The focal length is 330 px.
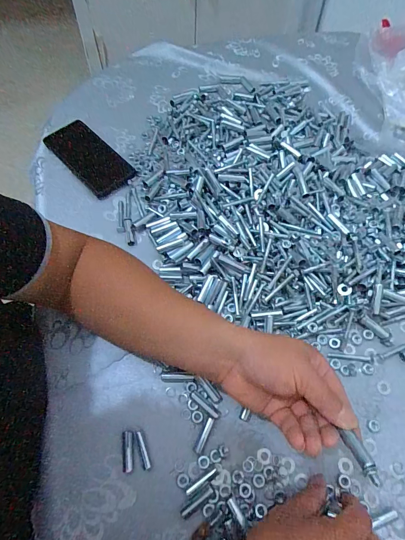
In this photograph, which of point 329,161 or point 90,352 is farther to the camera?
point 329,161

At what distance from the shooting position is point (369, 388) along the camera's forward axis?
0.394 m

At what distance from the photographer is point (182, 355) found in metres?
0.319

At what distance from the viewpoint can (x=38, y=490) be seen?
0.345 metres

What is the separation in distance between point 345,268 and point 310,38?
569 millimetres

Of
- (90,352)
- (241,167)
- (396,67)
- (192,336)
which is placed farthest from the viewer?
(396,67)

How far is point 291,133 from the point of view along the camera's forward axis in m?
0.544

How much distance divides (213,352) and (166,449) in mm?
143

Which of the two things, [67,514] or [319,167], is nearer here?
[67,514]

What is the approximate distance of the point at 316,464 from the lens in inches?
14.04

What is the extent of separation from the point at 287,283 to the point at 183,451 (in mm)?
237

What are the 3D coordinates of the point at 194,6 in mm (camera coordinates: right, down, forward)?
(-25, -886, 1097)

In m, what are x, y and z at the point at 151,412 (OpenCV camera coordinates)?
(-0.059, 0.164, 0.377)

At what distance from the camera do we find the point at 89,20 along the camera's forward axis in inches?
42.71

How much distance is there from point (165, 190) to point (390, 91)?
460mm

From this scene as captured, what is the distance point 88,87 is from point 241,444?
2.174 ft

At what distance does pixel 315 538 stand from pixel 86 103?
0.711 metres

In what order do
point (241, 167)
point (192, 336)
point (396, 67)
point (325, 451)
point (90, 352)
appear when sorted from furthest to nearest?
point (396, 67), point (241, 167), point (90, 352), point (325, 451), point (192, 336)

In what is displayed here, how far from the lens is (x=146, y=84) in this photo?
0.628m

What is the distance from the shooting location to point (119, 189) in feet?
1.661

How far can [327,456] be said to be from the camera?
360mm

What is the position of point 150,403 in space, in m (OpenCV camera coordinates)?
(-0.061, 0.156, 0.381)

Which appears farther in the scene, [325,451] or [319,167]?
[319,167]
